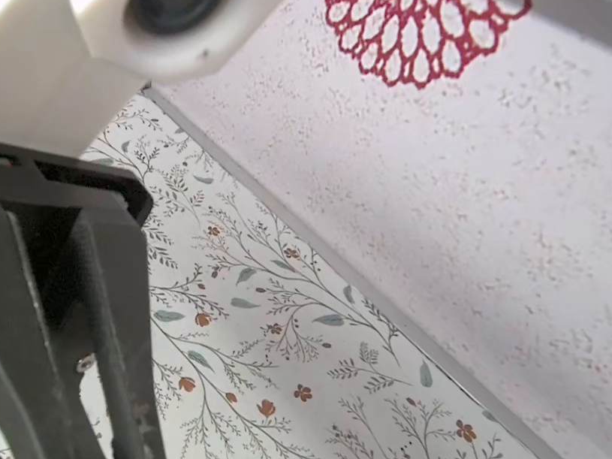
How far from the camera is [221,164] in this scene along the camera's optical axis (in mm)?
698

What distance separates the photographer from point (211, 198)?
640 mm

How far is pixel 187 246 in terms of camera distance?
56.8 centimetres

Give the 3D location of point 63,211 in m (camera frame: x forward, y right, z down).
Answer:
(0.113, -0.058, -0.005)

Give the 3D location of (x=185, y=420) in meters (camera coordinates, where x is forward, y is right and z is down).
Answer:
(0.416, -0.103, 0.155)

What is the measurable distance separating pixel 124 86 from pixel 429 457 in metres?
0.438

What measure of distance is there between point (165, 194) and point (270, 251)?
0.489 ft

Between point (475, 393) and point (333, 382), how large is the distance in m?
0.143

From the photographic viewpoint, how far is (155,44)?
0.101 metres

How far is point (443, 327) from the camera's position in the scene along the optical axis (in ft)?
1.940

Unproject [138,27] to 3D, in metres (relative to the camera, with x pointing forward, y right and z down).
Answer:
(0.097, -0.032, -0.036)

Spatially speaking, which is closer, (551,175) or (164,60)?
(164,60)

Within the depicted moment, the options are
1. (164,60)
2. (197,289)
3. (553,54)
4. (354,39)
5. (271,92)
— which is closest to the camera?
(164,60)

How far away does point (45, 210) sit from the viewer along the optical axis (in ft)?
0.357

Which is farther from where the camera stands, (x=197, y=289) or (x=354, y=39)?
(x=354, y=39)

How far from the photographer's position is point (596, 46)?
1.485 feet

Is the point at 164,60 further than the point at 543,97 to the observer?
No

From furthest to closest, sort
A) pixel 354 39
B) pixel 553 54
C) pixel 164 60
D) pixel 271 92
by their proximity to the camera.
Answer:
pixel 271 92, pixel 354 39, pixel 553 54, pixel 164 60

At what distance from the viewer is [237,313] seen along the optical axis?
521 millimetres

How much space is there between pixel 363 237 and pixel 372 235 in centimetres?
1.4

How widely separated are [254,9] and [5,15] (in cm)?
4.9

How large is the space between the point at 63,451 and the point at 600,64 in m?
0.465

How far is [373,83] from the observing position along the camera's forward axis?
57.3cm
